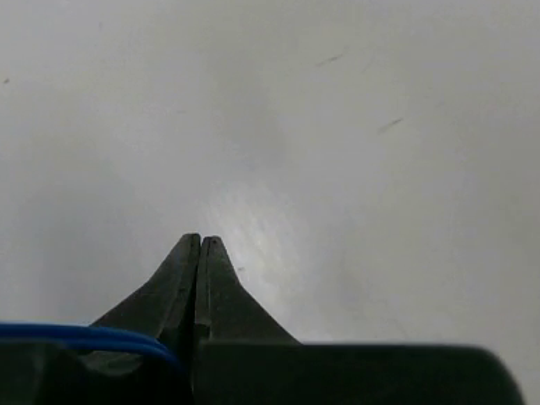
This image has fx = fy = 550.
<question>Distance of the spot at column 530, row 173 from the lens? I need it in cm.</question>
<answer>The camera is 30.5 cm from the spot at column 530, row 173.</answer>
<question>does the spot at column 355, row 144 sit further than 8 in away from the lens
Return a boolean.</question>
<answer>true</answer>
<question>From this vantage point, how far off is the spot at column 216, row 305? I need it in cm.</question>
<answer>That's 9.5 cm.</answer>
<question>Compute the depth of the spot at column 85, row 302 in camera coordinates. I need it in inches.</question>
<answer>Approximately 11.9 in.</answer>
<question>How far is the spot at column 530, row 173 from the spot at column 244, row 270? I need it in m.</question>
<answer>I get 0.163 m.</answer>
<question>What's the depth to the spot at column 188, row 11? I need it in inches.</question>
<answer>Roughly 15.8 in from the viewpoint.</answer>
